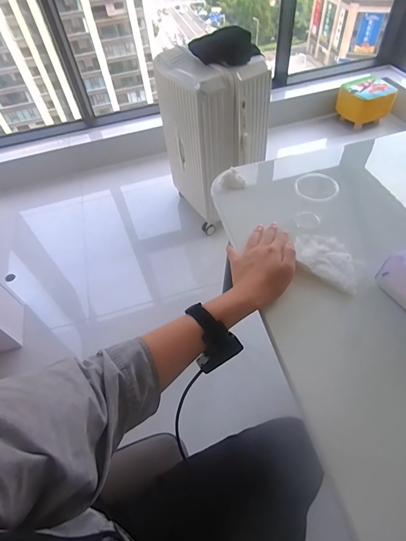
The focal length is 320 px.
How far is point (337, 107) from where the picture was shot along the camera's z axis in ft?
7.223

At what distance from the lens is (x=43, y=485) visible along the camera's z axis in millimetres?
251

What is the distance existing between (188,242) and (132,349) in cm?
220.4

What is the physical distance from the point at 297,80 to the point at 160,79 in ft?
4.414

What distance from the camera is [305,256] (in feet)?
1.707

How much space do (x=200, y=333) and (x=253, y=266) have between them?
0.445 feet

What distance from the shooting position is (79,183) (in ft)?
7.664

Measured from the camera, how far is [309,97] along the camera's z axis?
2186mm

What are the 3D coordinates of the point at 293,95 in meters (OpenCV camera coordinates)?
(0.624, -1.213, 2.191)

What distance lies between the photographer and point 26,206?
227.2cm

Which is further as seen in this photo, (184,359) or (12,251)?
(12,251)

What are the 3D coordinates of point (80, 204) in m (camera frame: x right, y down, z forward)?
(-0.787, -0.425, 2.040)

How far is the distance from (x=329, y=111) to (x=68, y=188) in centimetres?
196.3

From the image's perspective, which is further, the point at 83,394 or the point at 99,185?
the point at 99,185

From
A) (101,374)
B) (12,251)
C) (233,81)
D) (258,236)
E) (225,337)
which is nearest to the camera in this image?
(101,374)

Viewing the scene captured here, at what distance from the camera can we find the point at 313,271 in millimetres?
501

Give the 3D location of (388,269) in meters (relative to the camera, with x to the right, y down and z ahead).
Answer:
(0.274, -0.001, 0.467)

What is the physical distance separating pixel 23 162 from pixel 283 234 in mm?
2187

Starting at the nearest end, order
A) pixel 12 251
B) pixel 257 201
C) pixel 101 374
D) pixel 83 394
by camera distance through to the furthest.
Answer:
pixel 83 394
pixel 101 374
pixel 257 201
pixel 12 251

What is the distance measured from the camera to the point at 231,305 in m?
0.445

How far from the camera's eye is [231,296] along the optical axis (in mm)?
451

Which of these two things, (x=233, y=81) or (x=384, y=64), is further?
(x=384, y=64)

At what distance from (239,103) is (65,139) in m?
1.457
